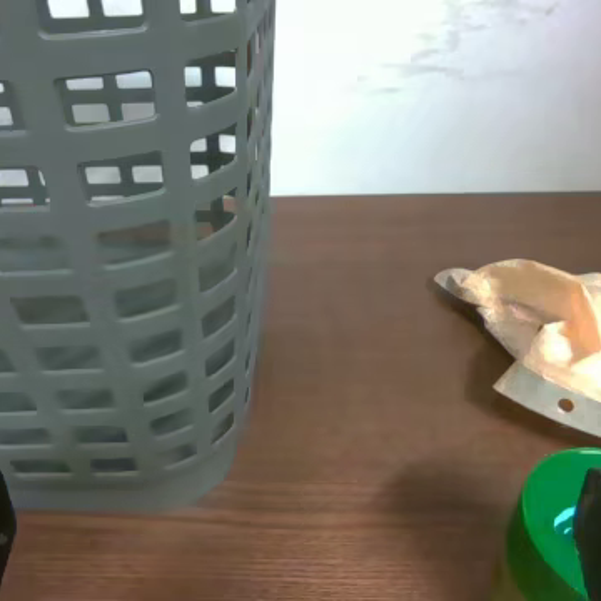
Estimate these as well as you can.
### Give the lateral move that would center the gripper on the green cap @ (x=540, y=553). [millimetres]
Estimate: 75 millimetres to the right.

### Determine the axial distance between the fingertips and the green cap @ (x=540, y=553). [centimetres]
Estimated 4.8 centimetres.

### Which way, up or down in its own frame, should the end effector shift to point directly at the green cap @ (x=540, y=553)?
You'd move down.

